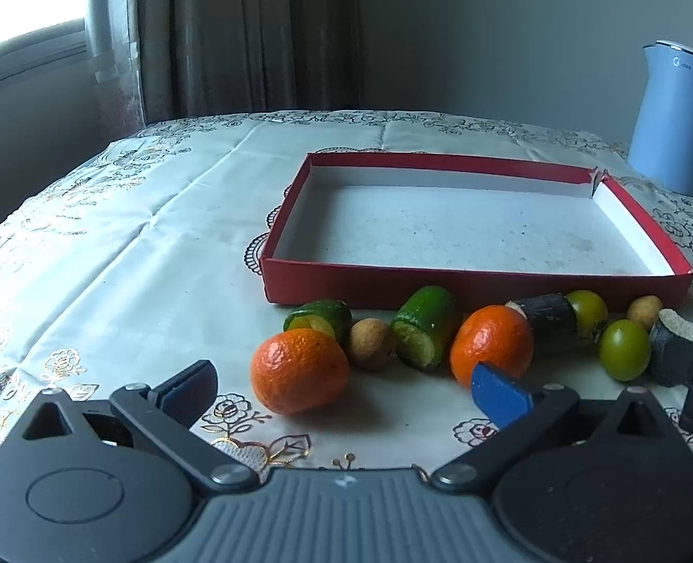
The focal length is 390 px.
Operator: So is point x=198, y=288 further from the camera than 0.4 metres, would you say?
Robot: Nope.
Operator: How far is point x=593, y=541 to point x=422, y=82 (m)? Use a full sentence.
Robot: The 3D distance between point x=593, y=541 and point x=422, y=82 comes to 1.334 metres.
Operator: At what distance from the camera does point x=422, y=82 appear (m)? Use a full sentence.
Robot: In camera coordinates, point x=422, y=82 has a depth of 1.153 metres.
Operator: Does point x=290, y=95 appear deeper in the image than point x=536, y=323?
Robot: Yep.
Operator: Could you work out the distance between point x=290, y=95 and point x=536, y=323 (m)? Use a full sentence.
Robot: The Euclidean distance from point x=290, y=95 to point x=536, y=323 measures 1.003 metres.
